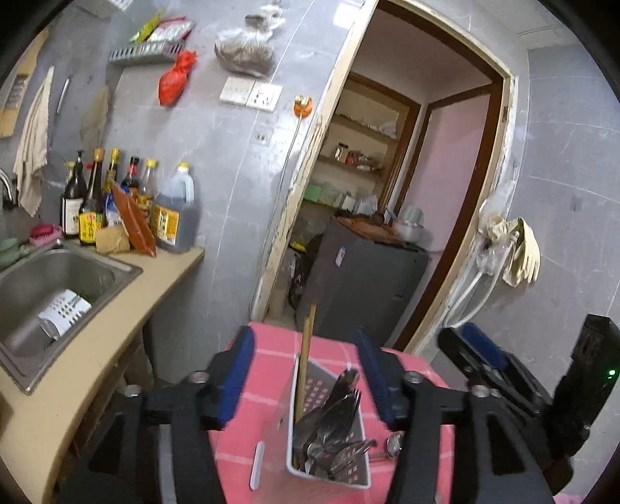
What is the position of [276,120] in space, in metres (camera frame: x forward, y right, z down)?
(0.581, -0.084, -0.424)

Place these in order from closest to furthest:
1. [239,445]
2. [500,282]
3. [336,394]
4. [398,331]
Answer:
[336,394], [239,445], [500,282], [398,331]

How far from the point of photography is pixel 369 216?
157.9 cm

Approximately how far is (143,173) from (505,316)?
133.8 cm

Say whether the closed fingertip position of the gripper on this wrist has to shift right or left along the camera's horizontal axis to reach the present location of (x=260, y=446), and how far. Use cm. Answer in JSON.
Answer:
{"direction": "left", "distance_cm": 5.8}

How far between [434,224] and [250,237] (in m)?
1.125

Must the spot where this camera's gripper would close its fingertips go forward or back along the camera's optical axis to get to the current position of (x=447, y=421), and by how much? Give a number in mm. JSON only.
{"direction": "back", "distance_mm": 63}

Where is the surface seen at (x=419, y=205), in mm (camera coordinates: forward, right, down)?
(1491, 790, -448)

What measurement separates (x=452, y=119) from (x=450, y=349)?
1.753 meters

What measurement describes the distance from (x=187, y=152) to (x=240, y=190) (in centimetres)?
21.4

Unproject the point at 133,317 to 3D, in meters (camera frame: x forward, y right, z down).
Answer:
(0.344, -0.314, 0.086)

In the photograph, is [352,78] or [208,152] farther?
[352,78]

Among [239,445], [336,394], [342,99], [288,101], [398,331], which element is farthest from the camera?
[342,99]

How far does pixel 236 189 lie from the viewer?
653 mm

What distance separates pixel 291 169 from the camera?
2.127 ft

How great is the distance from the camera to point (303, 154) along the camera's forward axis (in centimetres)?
63.9

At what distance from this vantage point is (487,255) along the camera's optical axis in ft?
2.228

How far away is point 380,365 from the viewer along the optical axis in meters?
0.094

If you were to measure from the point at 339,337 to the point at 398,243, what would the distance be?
63.2 centimetres

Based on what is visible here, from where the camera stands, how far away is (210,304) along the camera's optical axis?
78.9 cm

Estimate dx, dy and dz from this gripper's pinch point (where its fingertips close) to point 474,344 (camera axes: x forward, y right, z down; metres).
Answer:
(0.051, 0.163, 0.037)

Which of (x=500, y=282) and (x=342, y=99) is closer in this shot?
(x=500, y=282)

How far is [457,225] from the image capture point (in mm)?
868

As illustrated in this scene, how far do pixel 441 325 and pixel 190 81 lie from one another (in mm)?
1305

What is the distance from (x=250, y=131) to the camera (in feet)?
1.926

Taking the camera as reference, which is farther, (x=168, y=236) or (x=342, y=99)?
(x=342, y=99)

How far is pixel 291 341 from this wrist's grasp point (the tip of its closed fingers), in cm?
34.1
